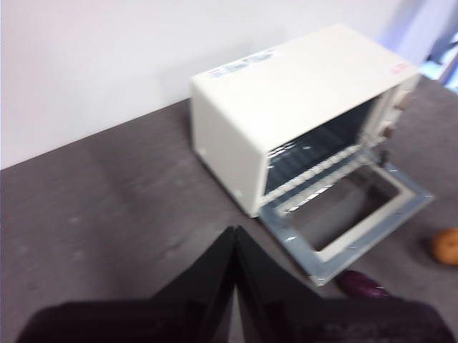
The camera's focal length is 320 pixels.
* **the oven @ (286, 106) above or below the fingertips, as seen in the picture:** above
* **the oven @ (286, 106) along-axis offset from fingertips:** 0.396 m
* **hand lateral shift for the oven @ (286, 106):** right: 0.078 m
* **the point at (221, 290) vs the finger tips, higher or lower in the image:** lower
